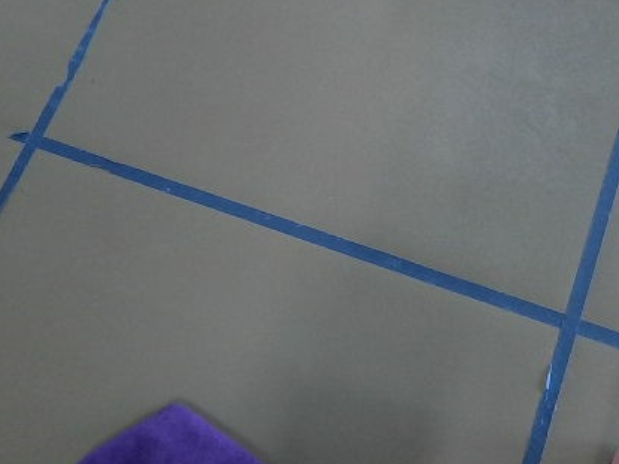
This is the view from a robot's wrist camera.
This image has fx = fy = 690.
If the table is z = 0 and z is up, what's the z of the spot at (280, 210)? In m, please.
~0.000 m
